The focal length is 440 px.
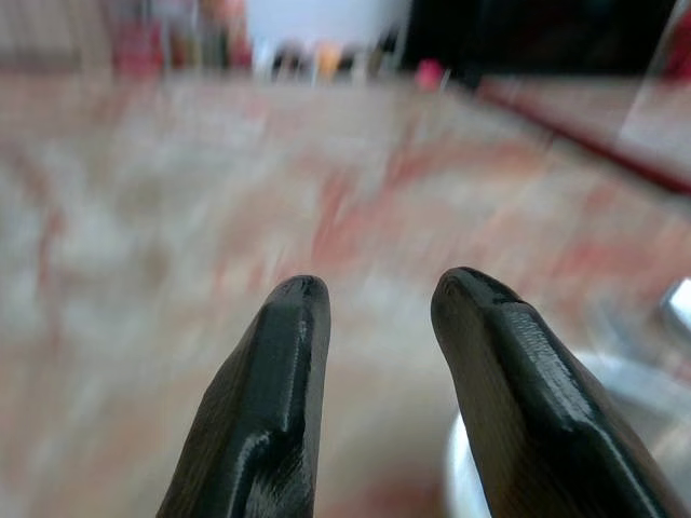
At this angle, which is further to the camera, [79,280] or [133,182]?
[133,182]

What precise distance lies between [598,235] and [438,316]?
0.35 m

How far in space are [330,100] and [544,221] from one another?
1.887ft

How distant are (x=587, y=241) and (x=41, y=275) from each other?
0.43 metres

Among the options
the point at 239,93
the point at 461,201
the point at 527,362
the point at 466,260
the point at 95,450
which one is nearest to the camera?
the point at 527,362

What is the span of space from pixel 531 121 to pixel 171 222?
0.70 m

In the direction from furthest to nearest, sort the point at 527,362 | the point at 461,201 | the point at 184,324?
1. the point at 461,201
2. the point at 184,324
3. the point at 527,362

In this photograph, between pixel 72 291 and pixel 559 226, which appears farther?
pixel 559 226

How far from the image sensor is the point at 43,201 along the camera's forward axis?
0.40 m

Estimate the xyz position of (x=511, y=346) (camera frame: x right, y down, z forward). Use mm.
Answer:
(24, 13, 66)

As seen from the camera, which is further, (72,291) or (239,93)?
(239,93)

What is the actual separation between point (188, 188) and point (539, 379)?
425mm

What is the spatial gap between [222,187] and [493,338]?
0.40 m

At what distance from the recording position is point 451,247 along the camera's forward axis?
0.35 meters

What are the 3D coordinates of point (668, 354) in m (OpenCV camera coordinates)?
(0.186, 0.053, 0.254)

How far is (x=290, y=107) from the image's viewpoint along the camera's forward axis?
815 mm

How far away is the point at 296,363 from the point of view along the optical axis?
2.49 inches

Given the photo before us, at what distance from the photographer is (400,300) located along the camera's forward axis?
0.29 metres

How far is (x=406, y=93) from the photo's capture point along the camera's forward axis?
89.6 centimetres

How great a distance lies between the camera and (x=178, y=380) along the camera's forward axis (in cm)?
23.0

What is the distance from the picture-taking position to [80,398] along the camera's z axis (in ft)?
0.72

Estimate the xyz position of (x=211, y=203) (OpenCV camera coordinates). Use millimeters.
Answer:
(-127, -55, 404)

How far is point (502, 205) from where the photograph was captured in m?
0.43
